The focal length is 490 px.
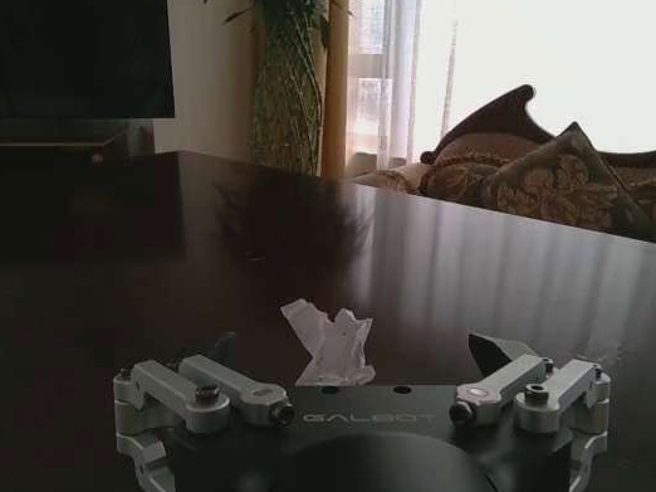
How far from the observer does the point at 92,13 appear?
78.80 inches

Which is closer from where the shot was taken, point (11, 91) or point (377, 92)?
point (11, 91)

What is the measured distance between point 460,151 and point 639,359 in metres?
1.51

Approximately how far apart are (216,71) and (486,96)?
1.43m

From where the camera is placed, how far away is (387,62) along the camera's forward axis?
2.49 metres

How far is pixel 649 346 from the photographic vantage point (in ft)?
0.81

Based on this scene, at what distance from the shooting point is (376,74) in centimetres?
257.4

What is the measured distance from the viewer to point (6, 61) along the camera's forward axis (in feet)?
6.47

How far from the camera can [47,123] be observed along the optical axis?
2.19 meters

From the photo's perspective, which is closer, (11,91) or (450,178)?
(450,178)

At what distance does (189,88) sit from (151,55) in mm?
430

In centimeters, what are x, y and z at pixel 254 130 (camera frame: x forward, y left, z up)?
(215.4, 32.4, 51.2)

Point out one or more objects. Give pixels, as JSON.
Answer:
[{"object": "trash", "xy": [332, 346]}]

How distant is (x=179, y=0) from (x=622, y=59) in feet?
6.60

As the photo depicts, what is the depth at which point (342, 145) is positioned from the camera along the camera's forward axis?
8.924 feet

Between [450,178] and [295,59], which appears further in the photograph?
[295,59]

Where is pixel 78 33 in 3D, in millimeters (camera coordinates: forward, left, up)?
(2012, 1043, 890)

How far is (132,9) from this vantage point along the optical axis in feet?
6.69
